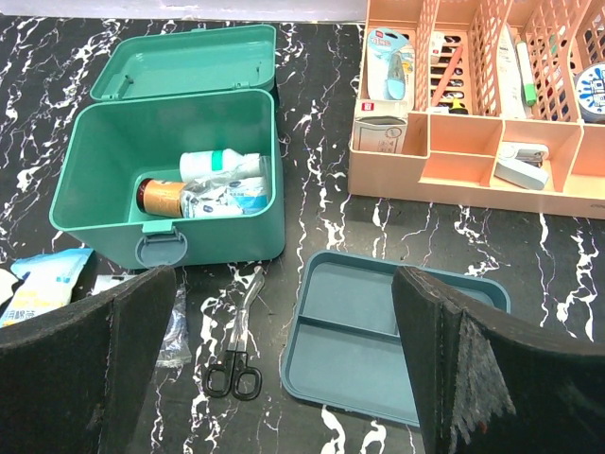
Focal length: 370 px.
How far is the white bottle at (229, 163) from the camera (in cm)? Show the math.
True size ≈ 9.9 cm
Endpoints: (179, 167), (259, 161)
Apparent size = √((259 − 179)² + (167 − 161)²) = 80 px
Distance = focal length × true size ÷ apparent size = 370 × 9.9 ÷ 80 = 45.8 cm
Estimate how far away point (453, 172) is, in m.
0.45
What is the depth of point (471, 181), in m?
0.46
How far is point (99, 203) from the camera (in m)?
0.42
